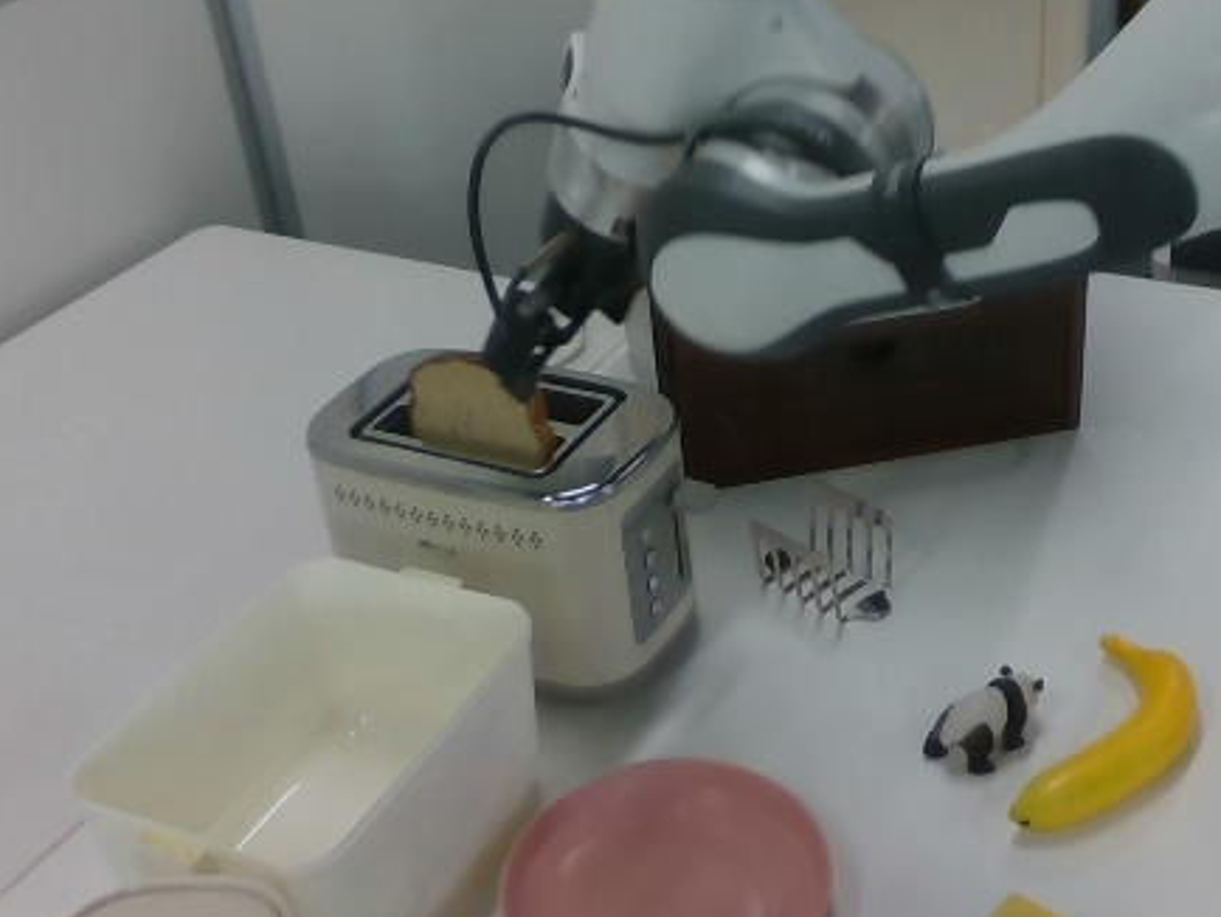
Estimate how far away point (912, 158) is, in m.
0.824
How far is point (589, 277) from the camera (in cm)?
95.1
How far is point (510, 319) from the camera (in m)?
0.961
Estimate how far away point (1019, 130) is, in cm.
69.4
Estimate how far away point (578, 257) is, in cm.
94.2
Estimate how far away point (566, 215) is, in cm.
92.7
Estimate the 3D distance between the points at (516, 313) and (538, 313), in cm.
1.3
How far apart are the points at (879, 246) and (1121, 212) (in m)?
0.103
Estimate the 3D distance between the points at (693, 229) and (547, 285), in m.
0.229
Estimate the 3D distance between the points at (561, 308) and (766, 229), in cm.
25.5
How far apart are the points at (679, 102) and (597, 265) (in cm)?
14.6
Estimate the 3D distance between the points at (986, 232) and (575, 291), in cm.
32.6
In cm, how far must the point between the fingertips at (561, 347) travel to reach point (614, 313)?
4.4
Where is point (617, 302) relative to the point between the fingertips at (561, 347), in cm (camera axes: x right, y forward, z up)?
3.5, 1.0, 2.9
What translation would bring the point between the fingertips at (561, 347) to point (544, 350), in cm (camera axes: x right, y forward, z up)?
-0.4, -7.4, -0.6
